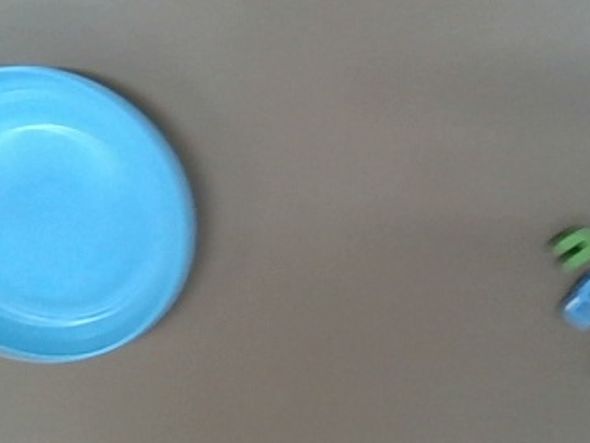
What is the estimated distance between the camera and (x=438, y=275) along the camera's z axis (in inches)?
18.99

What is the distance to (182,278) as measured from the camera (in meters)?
0.464

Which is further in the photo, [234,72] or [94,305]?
[94,305]

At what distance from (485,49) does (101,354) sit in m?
0.323

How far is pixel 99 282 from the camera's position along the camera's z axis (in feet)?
1.581

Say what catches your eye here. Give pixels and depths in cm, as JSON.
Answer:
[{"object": "blue plate", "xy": [36, 212], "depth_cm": 47.0}]

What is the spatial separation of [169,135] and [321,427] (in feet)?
0.795

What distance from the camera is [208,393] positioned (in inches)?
20.15

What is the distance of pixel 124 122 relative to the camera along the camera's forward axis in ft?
1.443

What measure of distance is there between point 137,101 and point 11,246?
5.29 inches

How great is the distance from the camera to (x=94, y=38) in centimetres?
44.1

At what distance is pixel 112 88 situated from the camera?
449 mm

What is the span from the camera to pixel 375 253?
0.479m

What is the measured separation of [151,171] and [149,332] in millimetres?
121

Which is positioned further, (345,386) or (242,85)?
(345,386)

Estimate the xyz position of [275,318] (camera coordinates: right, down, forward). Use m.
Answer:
(-0.014, 0.069, 0.494)

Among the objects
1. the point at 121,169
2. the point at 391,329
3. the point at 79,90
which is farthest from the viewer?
the point at 391,329

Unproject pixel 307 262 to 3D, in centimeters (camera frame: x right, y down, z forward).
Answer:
(0.9, 2.9, 48.1)
